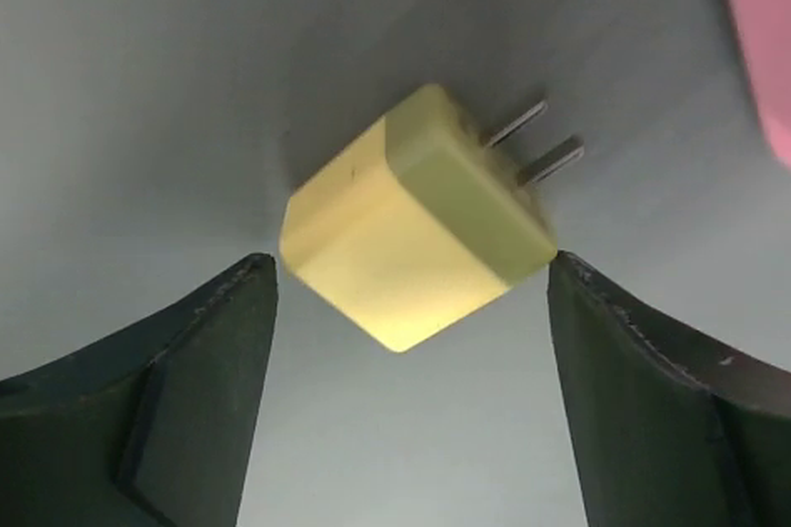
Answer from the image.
the yellow plug at (421,224) horizontal offset from tool tip: right 2 mm
